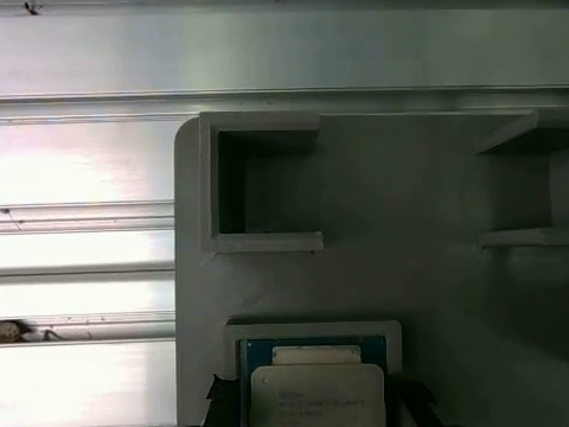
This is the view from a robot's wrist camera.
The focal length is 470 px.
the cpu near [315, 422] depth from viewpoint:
0.146 m
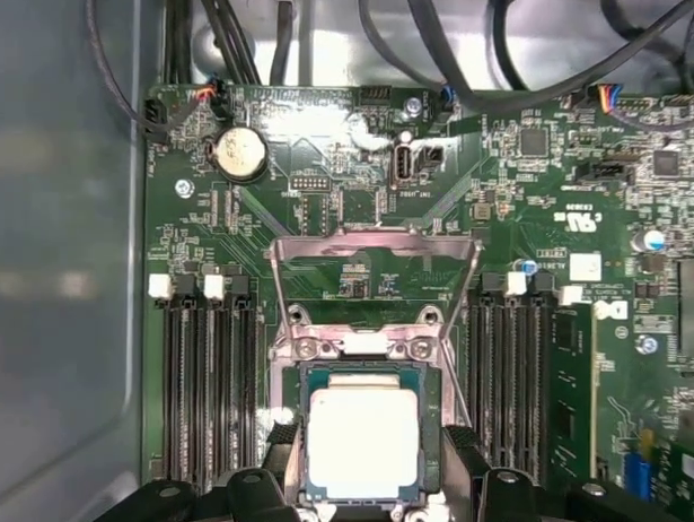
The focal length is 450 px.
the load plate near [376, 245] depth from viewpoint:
0.188 m
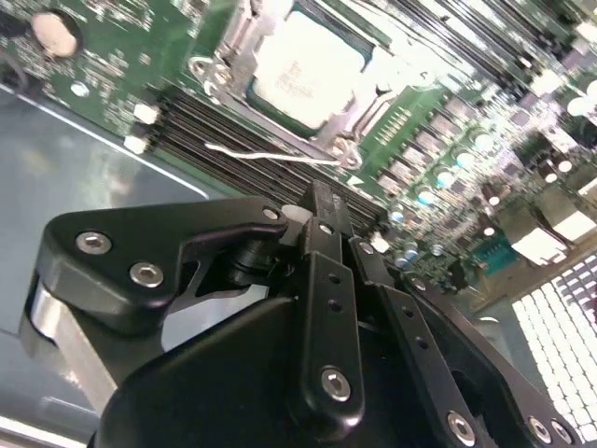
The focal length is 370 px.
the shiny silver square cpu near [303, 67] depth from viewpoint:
0.174 m
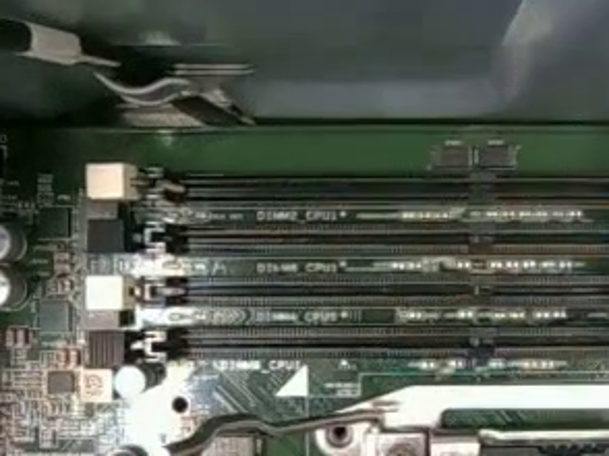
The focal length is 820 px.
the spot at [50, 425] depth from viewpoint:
0.172 m
